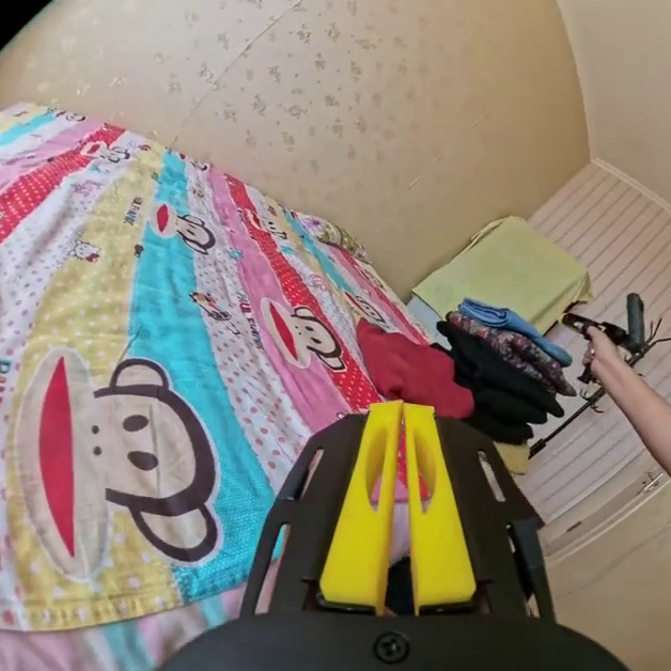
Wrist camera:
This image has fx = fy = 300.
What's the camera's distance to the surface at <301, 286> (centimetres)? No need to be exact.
94
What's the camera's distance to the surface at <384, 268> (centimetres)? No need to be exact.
250
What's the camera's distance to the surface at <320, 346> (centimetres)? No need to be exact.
72
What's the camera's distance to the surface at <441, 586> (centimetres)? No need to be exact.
5
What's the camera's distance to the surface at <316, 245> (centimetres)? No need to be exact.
160
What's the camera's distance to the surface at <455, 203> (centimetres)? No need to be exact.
230
